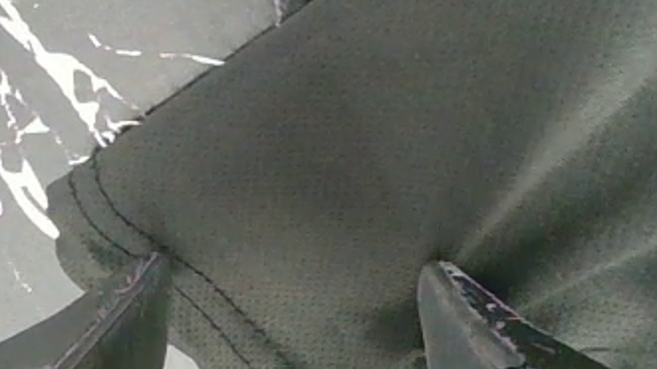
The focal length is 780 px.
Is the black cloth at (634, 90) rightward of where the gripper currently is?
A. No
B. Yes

B

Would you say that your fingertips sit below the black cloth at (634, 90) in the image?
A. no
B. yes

B

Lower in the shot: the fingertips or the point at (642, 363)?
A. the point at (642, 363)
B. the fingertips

A

